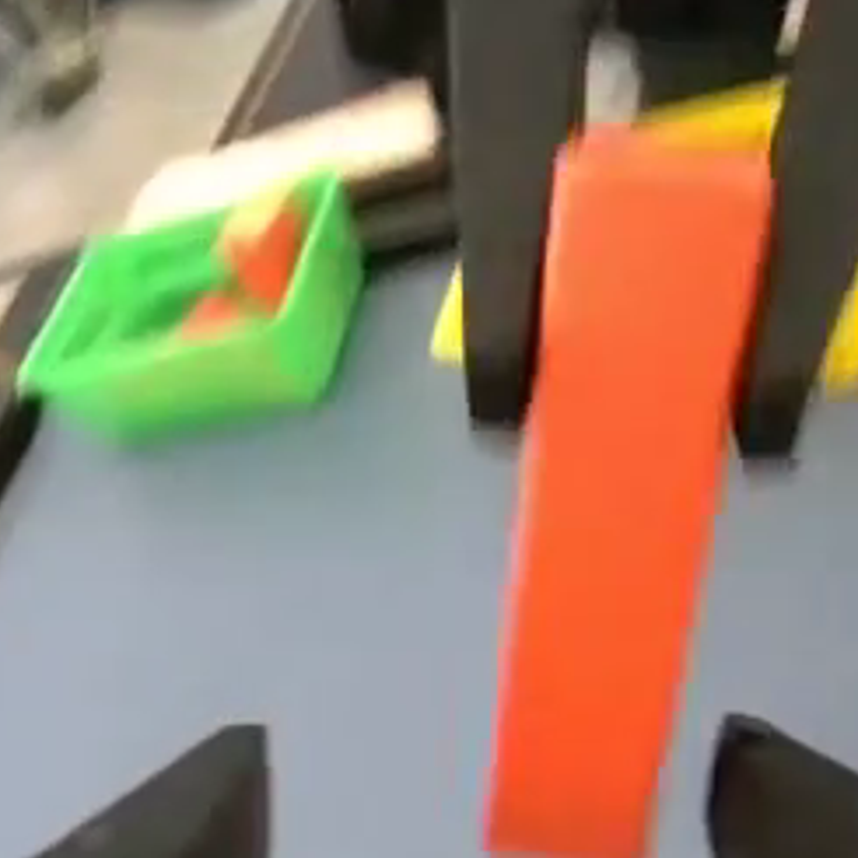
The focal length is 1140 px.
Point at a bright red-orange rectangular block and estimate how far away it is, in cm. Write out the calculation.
Position in the image: (663, 204)
Edges: (524, 493), (711, 519)
Span in pixels = sqrt((711 - 524)^2 + (519 - 493)^2) = 189 px
Physical span ≈ 1.4 cm
Distance from the camera = focal length * physical span / span in pixels = 1140 * 1.4 / 189 = 8.4 cm
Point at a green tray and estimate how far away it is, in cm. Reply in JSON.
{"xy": [141, 379], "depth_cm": 51.5}
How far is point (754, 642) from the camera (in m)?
0.338
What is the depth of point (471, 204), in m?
0.086
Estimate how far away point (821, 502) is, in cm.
36.0
